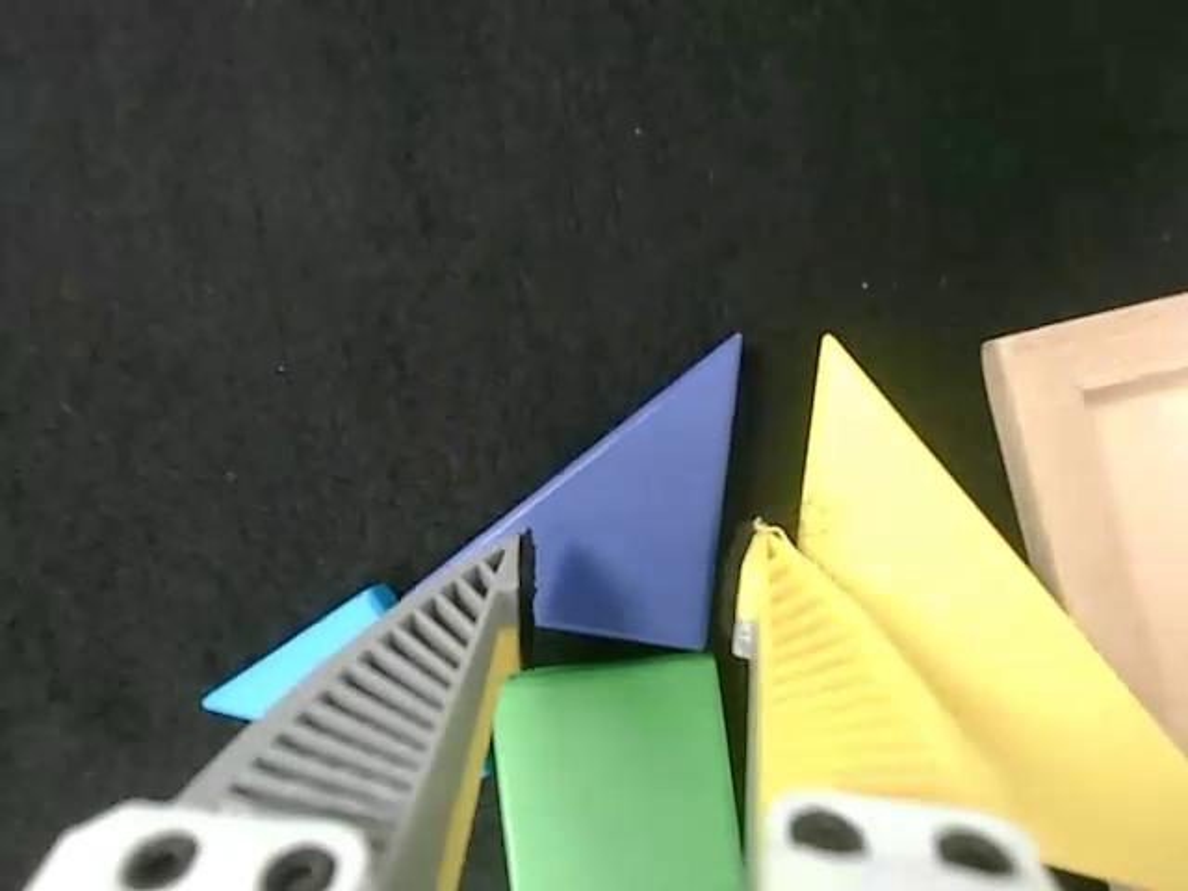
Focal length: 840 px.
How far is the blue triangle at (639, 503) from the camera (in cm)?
12.4
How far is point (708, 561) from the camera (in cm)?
12.2
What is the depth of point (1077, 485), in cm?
12.0
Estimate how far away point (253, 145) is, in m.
0.137
